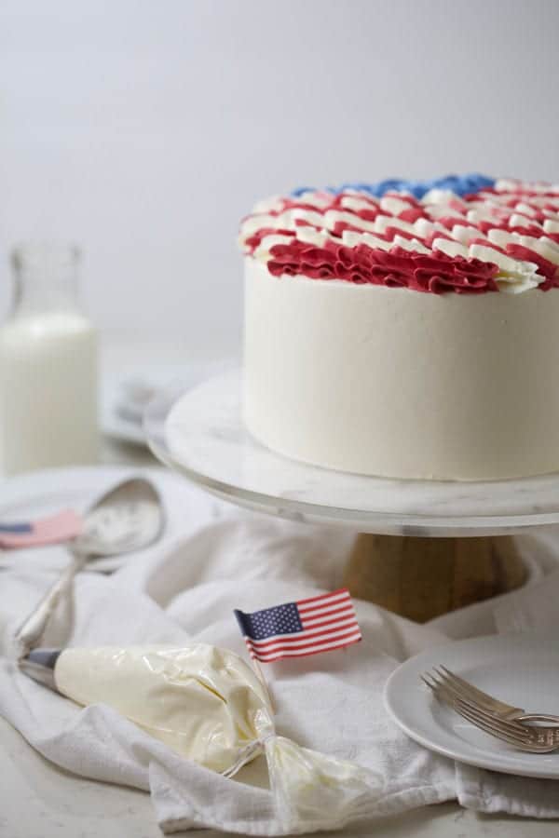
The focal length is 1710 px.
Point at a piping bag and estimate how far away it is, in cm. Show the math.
Location: (209, 719)
Opposite edges: (35, 649), (371, 803)
Size in the image = sqrt((371 - 35)**2 + (803 - 649)**2) = 370 px
Physical size ~ 16.5 cm
Distance = focal length * physical size / size in the image = 1710 * 16.5 / 370 = 76.3 cm
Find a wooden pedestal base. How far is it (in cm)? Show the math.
Location: (432, 572)
Opposite edges: (347, 575), (524, 568)
Size in the image = sqrt((524 - 347)**2 + (575 - 568)**2) = 177 px
Physical size ~ 9.2 cm
Distance = focal length * physical size / size in the image = 1710 * 9.2 / 177 = 88.9 cm
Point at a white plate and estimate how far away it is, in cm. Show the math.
Location: (156, 382)
Opposite edges: (101, 422), (228, 358)
Size in the image = sqrt((228 - 101)**2 + (422 - 358)**2) = 142 px
Physical size ~ 10.1 cm
Distance = focal length * physical size / size in the image = 1710 * 10.1 / 142 = 121.6 cm
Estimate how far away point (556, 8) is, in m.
1.318
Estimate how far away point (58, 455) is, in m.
1.141
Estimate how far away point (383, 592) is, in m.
0.889
